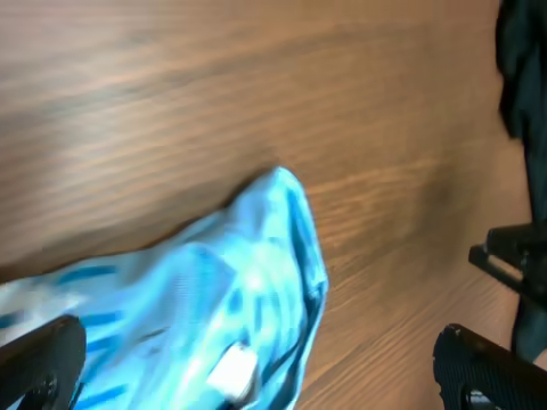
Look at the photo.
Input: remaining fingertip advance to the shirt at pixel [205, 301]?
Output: 9.7 cm
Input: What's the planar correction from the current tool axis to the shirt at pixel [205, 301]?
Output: 3.3 cm to the left, 7.1 cm down
